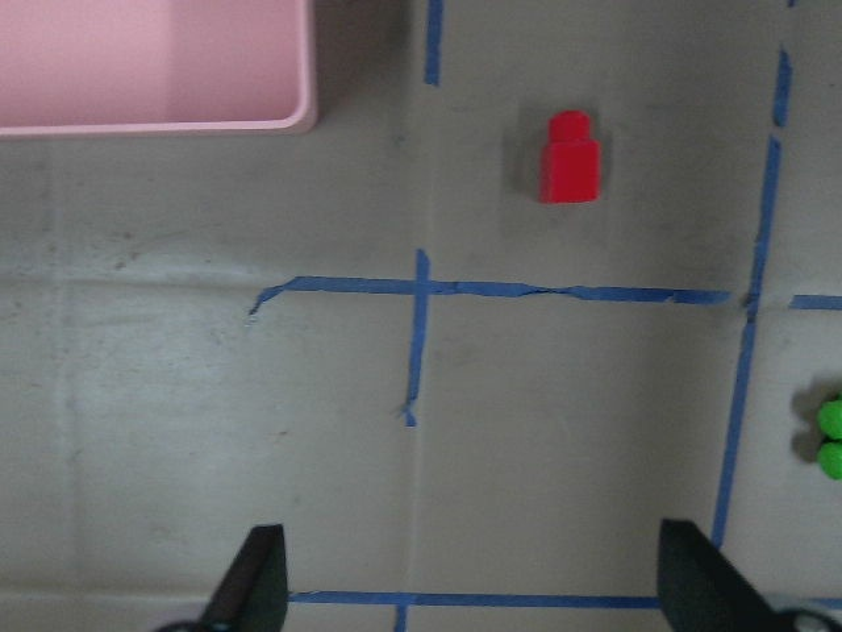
**Relative to my fingertips, how far to the side is the small red block? Give it in millimetres.**
right 78 mm

**Ignoring left-right and up-down, how far ahead of the fingers along the gripper's axis is the small red block? Give it in millimetres.**
approx. 234 mm

**camera view, up or down, to get the fingers pointed at the small red block**
up

